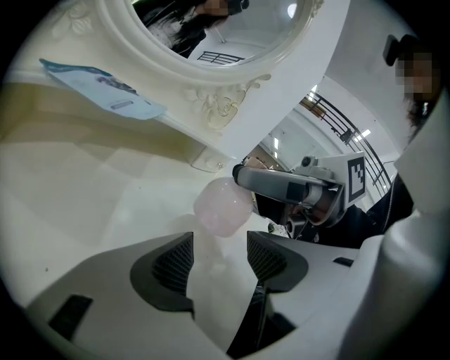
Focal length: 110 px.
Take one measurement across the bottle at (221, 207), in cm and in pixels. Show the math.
Physical size ~ 6.4 cm
Edge pixels: (202, 191), (243, 225)
Apparent size = sqrt((243 - 202)**2 + (225 - 191)**2) = 53 px
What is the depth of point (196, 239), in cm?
14.0
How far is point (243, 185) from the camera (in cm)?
11.5
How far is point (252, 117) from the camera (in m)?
0.465
